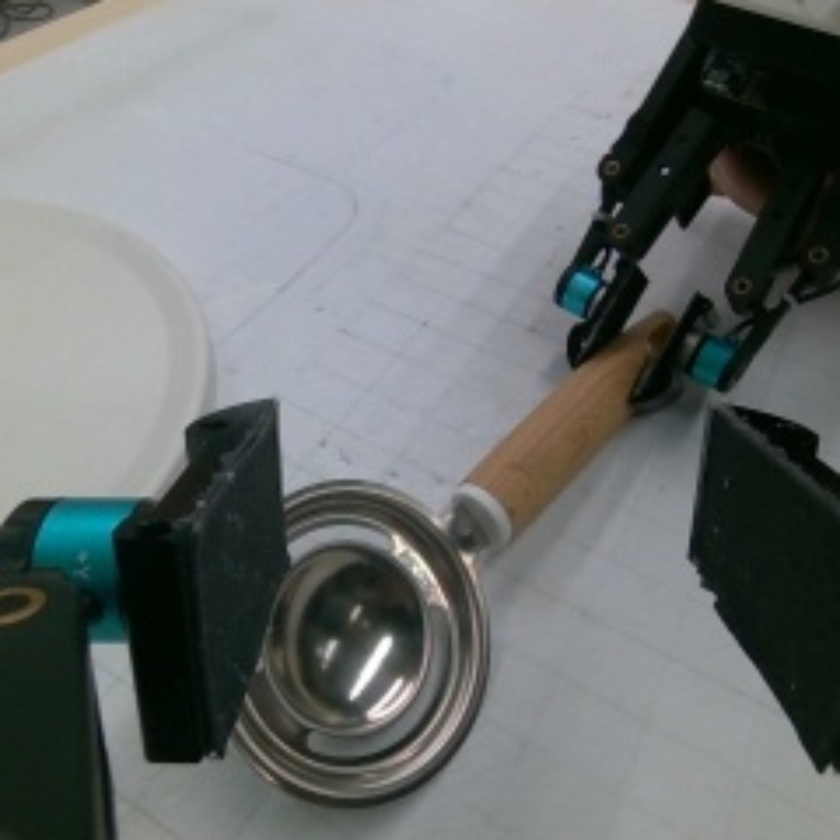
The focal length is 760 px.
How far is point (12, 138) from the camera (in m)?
0.35
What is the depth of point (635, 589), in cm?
21.3
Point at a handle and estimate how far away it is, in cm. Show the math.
Location: (544, 453)
Opposite edges: (543, 401), (592, 451)
Span in the image = sqrt((592 - 543)^2 + (451 - 401)^2) = 70 px
Physical span ≈ 2.1 cm
Distance from the camera = focal length * physical span / span in the image = 760 * 2.1 / 70 = 22.8 cm
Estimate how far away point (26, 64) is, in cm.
40.6
